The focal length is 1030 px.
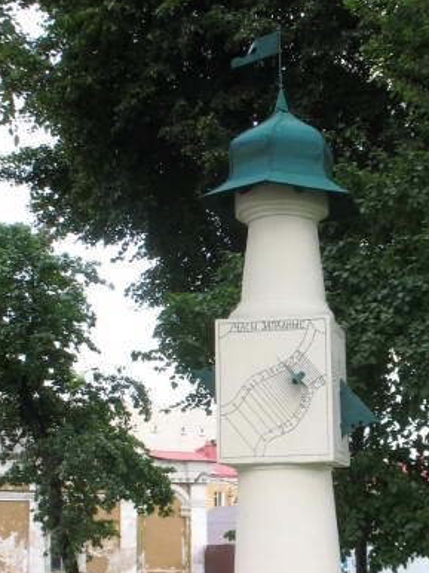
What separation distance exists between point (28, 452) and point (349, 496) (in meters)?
8.50

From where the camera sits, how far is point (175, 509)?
36.2 metres

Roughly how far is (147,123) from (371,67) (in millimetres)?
4142

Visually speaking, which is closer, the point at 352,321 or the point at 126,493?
the point at 352,321

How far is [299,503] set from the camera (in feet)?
25.7

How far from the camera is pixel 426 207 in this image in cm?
1355

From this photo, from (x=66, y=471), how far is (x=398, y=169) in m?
8.97

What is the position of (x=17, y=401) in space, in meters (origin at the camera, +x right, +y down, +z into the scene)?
(-3.86, 2.27, 20.47)

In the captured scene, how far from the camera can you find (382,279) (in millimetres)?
13662

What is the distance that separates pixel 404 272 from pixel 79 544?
30.4 feet

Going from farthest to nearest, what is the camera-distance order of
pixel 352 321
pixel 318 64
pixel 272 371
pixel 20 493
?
pixel 20 493
pixel 318 64
pixel 352 321
pixel 272 371

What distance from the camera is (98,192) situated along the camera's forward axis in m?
18.0

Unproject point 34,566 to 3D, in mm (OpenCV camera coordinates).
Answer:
(-6017, 9362, 34345)

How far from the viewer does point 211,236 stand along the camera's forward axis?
1854 centimetres

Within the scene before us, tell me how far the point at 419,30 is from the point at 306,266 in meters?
4.89

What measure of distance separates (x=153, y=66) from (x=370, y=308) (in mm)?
5657

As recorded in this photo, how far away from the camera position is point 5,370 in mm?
19974

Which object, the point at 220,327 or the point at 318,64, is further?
the point at 318,64

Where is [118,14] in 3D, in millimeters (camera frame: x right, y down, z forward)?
(-1449, -4132, 16415)

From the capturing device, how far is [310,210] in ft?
28.3

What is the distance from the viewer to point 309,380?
7973 millimetres

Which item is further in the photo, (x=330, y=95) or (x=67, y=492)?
(x=67, y=492)

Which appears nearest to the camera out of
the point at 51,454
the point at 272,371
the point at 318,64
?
the point at 272,371
